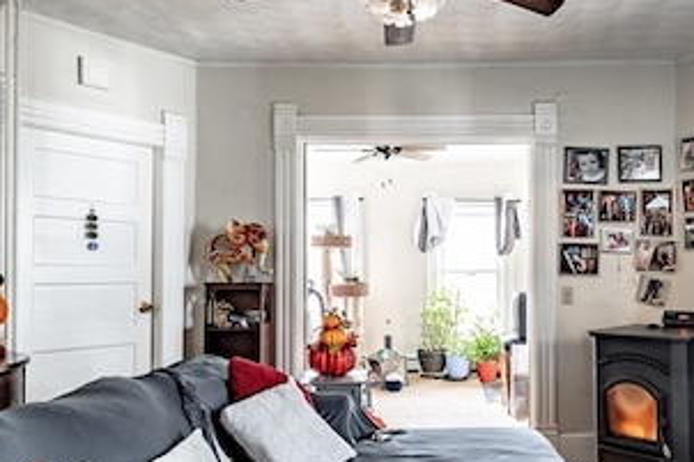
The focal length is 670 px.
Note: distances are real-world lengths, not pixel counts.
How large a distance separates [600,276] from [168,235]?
9.04 ft

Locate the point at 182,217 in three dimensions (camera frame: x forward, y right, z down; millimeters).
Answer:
(4429, -1017, -67)

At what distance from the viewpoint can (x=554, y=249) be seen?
13.9ft

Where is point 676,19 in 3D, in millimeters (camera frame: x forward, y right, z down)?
(3618, 1802, -1142)

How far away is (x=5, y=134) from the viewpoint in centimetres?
370

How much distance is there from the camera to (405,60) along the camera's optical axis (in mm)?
4382

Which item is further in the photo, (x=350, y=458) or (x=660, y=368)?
(x=660, y=368)

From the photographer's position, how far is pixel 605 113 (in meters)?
4.29

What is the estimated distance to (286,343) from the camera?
172 inches

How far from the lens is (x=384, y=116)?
4.42 m

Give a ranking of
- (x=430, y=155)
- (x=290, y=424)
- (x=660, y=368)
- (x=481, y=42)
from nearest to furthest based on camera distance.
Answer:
(x=290, y=424), (x=660, y=368), (x=481, y=42), (x=430, y=155)

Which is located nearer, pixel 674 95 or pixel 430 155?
pixel 674 95

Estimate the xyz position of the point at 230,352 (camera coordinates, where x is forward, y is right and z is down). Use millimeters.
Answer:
(4353, -727, 794)

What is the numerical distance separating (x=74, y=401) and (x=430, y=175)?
6.54 metres

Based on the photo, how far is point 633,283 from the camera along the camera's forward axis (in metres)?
4.17

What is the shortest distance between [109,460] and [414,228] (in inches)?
257

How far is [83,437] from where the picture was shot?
5.77 ft

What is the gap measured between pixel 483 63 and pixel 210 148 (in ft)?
6.05

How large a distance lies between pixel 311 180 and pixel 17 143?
4715 millimetres

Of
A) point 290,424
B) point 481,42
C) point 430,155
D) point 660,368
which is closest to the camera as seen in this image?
point 290,424

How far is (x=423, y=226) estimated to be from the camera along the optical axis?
26.1 feet

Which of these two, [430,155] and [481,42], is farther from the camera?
[430,155]

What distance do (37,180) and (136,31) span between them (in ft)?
3.28
